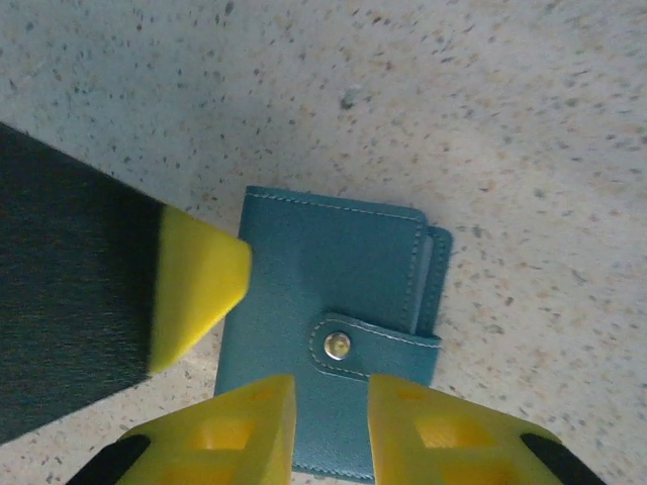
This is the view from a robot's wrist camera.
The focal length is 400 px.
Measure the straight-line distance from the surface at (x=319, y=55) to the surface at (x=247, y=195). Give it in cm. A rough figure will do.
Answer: 7 centimetres
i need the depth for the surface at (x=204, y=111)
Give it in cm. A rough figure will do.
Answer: 17 centimetres
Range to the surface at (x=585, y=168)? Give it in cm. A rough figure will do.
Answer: 14 centimetres
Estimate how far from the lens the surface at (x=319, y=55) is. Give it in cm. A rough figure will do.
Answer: 16 centimetres
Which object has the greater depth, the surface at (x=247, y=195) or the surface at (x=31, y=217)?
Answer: the surface at (x=247, y=195)
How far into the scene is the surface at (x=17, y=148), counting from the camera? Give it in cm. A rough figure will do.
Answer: 6 centimetres
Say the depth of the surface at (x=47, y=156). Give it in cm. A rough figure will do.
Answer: 6 centimetres
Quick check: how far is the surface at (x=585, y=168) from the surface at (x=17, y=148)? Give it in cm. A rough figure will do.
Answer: 17 centimetres
